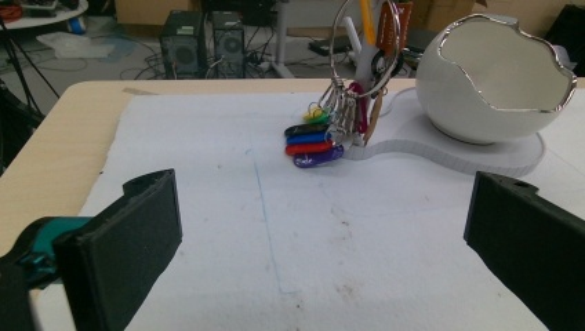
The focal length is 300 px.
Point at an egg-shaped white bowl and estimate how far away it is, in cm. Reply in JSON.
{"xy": [496, 86], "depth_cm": 33.8}
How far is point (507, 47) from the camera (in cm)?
31.5
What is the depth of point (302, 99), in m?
0.377
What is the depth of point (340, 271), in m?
0.206
